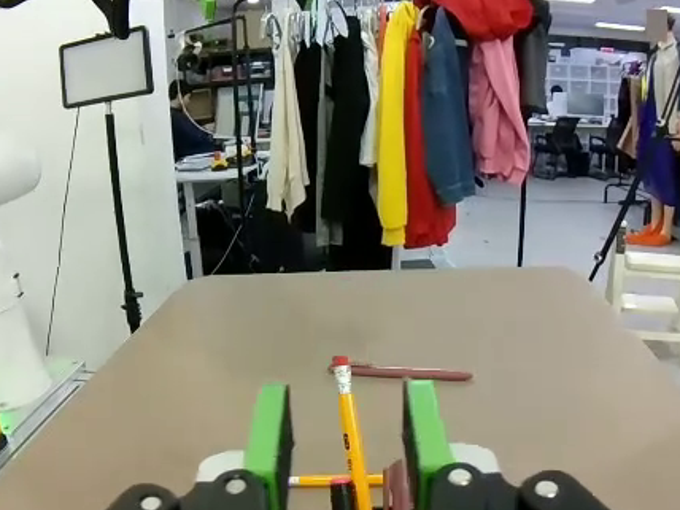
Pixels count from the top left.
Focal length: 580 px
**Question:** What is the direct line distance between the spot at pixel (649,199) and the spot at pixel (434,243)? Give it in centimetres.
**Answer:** 331.7 cm

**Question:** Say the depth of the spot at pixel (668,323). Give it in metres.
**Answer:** 2.571 m

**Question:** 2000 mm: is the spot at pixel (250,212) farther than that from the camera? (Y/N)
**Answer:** Y

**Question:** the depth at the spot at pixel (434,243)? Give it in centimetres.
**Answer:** 191.5 cm

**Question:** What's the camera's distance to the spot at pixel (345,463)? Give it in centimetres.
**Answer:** 42.9 cm

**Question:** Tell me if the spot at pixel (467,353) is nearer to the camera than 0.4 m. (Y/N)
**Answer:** N

